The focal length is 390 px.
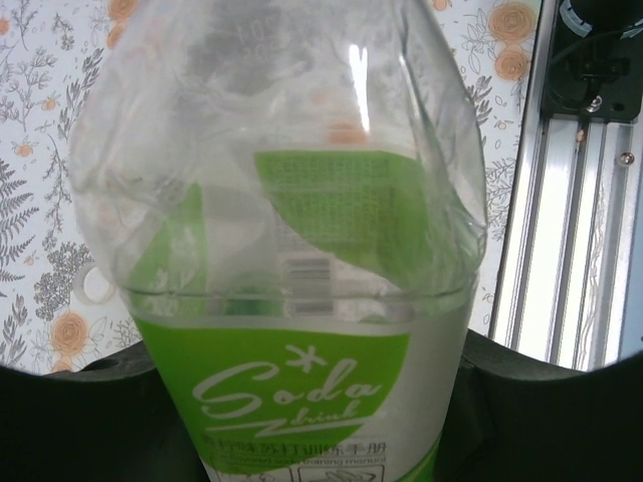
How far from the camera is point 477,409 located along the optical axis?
0.065 m

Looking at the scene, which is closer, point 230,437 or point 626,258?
point 230,437

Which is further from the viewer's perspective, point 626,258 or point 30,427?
point 626,258

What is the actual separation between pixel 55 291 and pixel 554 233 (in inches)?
18.37

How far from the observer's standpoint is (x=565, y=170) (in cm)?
32.0

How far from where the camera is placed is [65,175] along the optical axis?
1.360ft

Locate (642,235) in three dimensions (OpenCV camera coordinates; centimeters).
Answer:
(25.2, -0.5, 30.2)

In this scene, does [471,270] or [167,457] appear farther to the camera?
[471,270]

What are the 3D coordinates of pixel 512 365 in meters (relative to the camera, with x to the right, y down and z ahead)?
(0.038, 0.024, 0.076)

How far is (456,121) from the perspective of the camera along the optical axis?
0.343m

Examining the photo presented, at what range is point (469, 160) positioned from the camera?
1.103ft

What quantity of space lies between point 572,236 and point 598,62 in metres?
0.145

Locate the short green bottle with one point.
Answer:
[291, 301]

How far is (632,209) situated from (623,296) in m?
0.069

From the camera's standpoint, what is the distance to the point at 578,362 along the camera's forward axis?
0.297 metres

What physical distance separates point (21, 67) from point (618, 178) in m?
0.618

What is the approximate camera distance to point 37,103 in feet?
1.436

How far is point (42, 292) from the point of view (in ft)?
1.305
